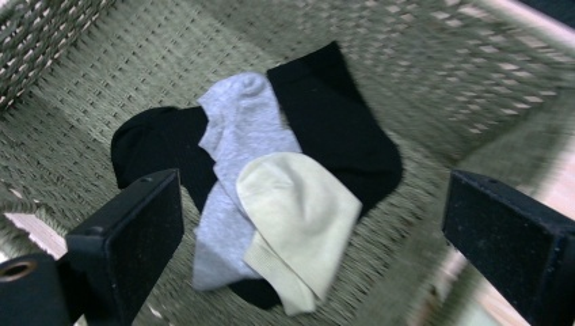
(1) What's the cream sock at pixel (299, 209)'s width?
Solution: about 8.1 centimetres
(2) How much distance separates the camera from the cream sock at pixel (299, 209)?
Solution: about 22.7 centimetres
